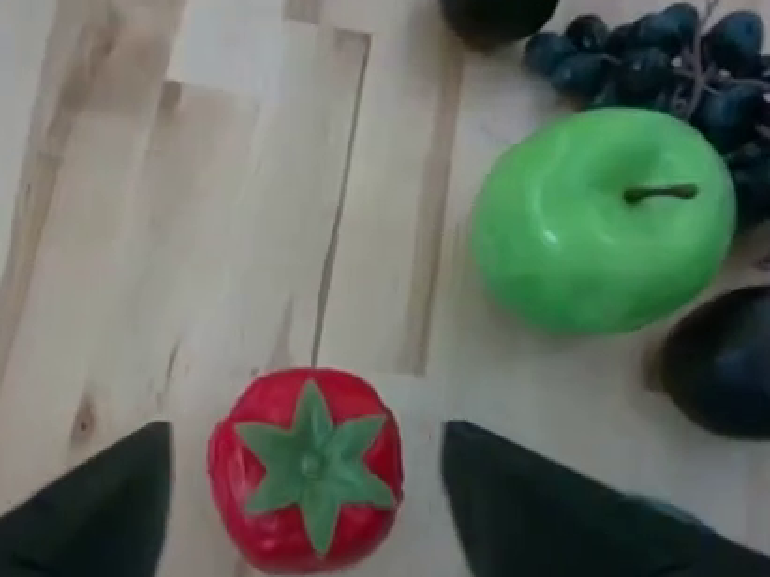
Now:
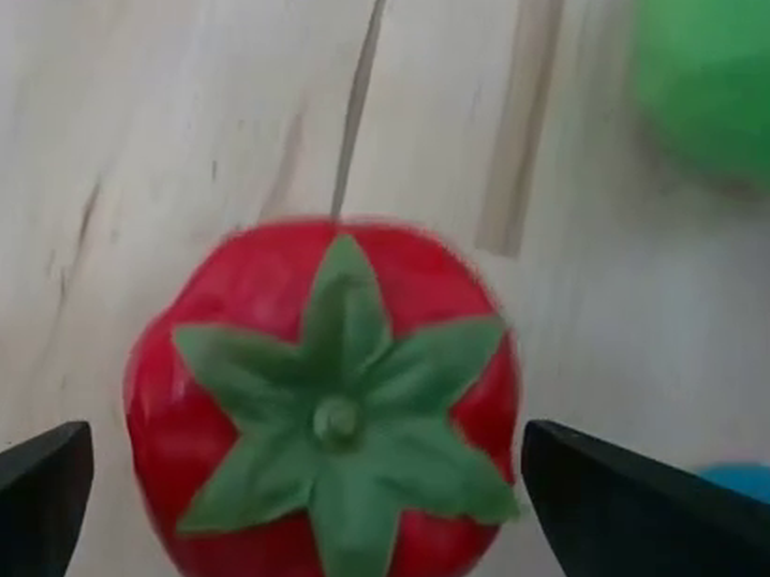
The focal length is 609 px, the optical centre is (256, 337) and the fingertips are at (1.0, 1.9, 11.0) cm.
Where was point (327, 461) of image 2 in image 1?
[307, 483]
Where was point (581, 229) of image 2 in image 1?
[462, 357]
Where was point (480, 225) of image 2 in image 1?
[401, 359]
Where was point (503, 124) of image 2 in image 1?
[411, 299]
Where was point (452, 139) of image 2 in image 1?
[381, 310]
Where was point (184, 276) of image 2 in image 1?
[234, 397]
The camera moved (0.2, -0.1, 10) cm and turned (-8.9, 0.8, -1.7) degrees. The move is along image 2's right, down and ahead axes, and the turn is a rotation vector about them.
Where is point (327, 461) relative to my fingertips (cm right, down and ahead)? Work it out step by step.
In image 1: (307, 483)
Lens distortion: small
Without the rotation = (307, 483) rotated by (8.9, -0.8, 1.7) degrees = (294, 387)
Disparity in y = 387 - 461 = -74 px
Pixels from centre = 387 - 337 = 50 px
Depth = (focal length × move down - pixels from centre × move ahead) / disparity = (609 × (-0.1) - 50 × 10) / (-74) = (-60.9 - 500) / (-74) = -560.9 / (-74) = 7.6 cm
Right of the camera = (x - centre x) × depth / focal length = (327 - 256) × 7.6 / 609 = 0.9 cm
Down from the camera = (y - centre y) × depth / focal length = (461 - 337) × 7.6 / 609 = 1.5 cm
From the fingertips = (right, down, depth) - fingertips = (0.9, 1.5, 7.6) - (1.0, 1.9, 11.0) = (-0.1, -0.4, -3.4) cm
If I closed now, would that point be between the fingertips? maybe
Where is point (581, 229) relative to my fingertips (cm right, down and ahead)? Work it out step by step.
In image 1: (462, 357)
Lens distortion: small
Without the rotation = (462, 357) rotated by (8.9, -0.8, 1.7) degrees = (455, 268)
Disparity in x = 455 - 581 = -126 px
Pixels from centre = 455 - 256 = 199 px
Depth = (focal length × move right - pixels from centre × move ahead) / disparity = (609 × 0.2 - 199 × 10) / (-126) = (121.8 - 1990) / (-126) = -1868.2 / (-126) = 14.8 cm
Right of the camera = (x - centre x) × depth / focal length = (581 - 256) × 14.8 / 609 = 7.9 cm
Down from the camera = (y - centre y) × depth / focal length = (229 - 337) × 14.8 / 609 = -2.6 cm
From the fingertips = (right, down, depth) - fingertips = (7.9, -2.6, 14.8) - (1.0, 1.9, 11.0) = (6.9, -4.5, 3.8) cm
If I closed now, would that point be between the fingertips? no
